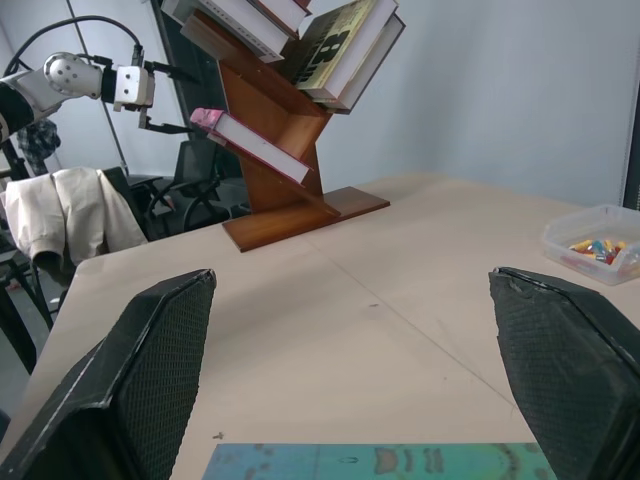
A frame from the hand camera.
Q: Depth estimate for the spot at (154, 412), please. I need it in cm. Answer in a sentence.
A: The range from the camera to the spot at (154, 412) is 6.7 centimetres.
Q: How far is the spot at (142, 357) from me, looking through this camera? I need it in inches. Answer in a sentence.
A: Looking through the camera, the spot at (142, 357) is about 2.5 inches away.
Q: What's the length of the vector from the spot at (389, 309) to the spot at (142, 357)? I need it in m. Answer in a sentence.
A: A string stretched from the spot at (389, 309) to the spot at (142, 357) would measure 0.390 metres.
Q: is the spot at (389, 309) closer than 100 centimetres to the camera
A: Yes.
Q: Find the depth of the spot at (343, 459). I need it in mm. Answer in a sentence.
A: From the viewpoint of this photo, the spot at (343, 459) is 244 millimetres away.
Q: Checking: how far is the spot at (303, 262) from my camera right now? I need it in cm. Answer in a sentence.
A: The range from the camera to the spot at (303, 262) is 58.5 centimetres.
